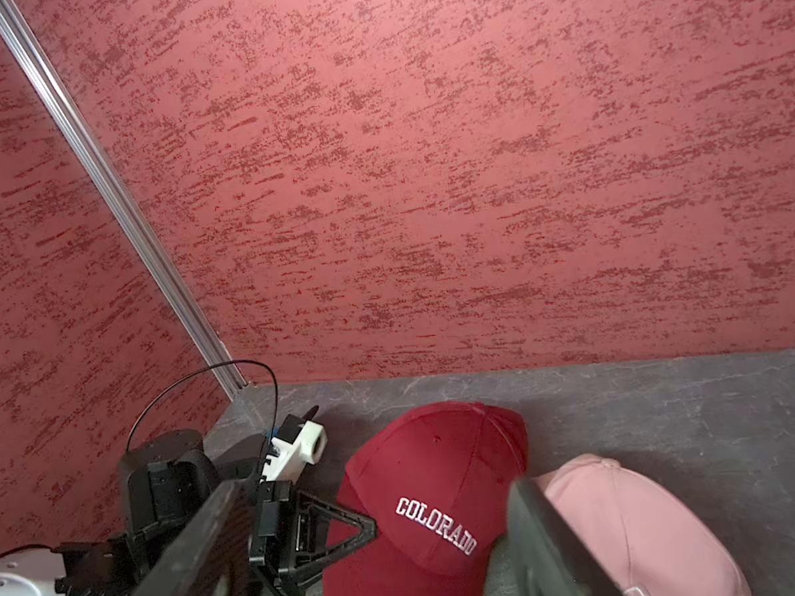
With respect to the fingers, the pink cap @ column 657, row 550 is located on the right.
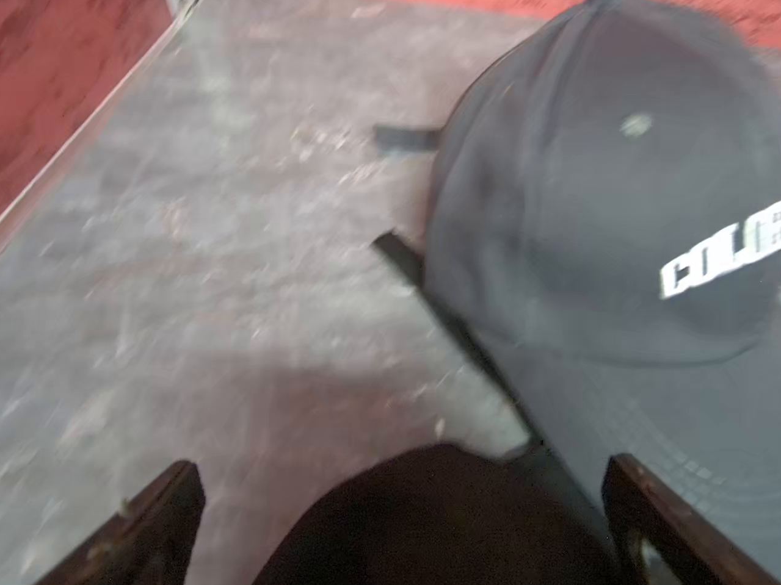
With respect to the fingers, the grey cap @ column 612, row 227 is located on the right.
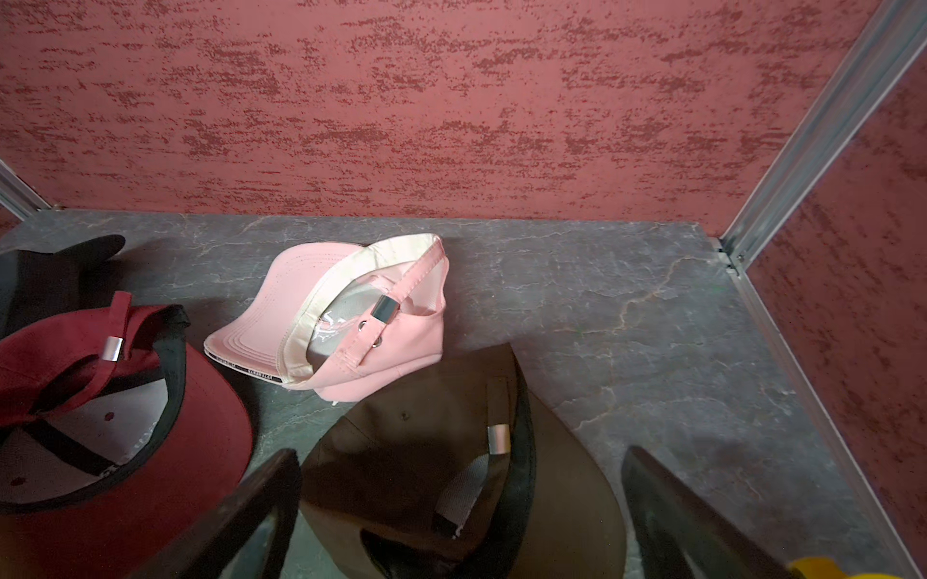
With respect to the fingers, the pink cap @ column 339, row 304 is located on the left.
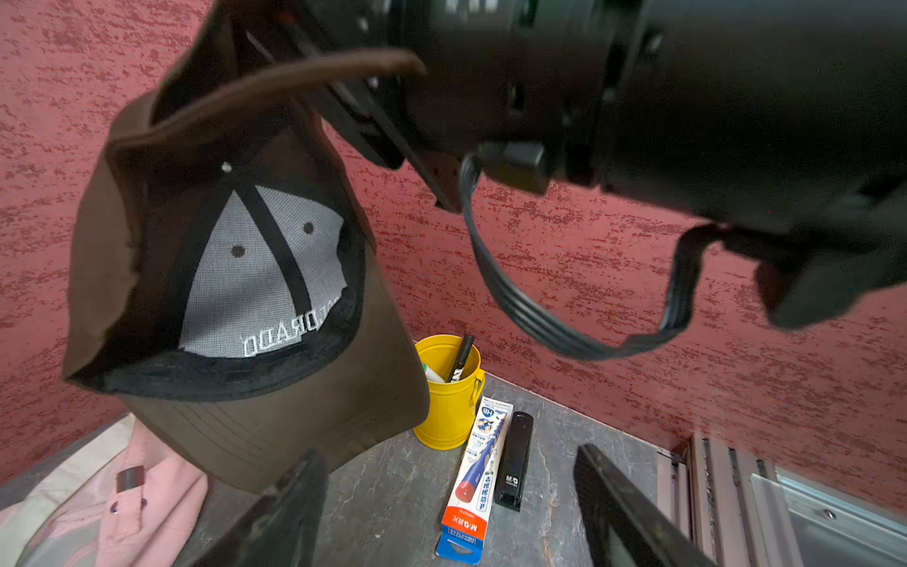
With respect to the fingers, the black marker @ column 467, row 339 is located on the right.
